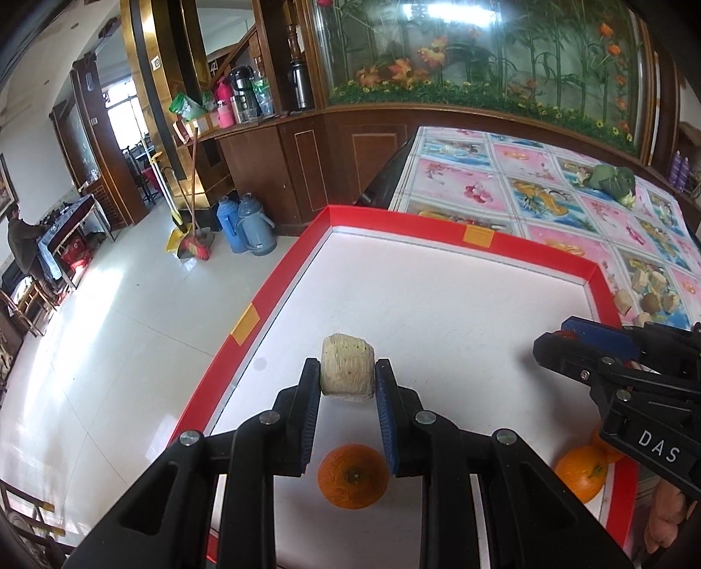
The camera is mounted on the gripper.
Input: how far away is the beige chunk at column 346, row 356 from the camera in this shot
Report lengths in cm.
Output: 11.2 cm
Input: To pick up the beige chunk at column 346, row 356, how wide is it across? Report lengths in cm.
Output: 2.2 cm
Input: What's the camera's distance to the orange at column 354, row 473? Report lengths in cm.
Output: 9.2 cm
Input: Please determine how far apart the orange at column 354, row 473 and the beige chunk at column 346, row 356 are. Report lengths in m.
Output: 0.050 m
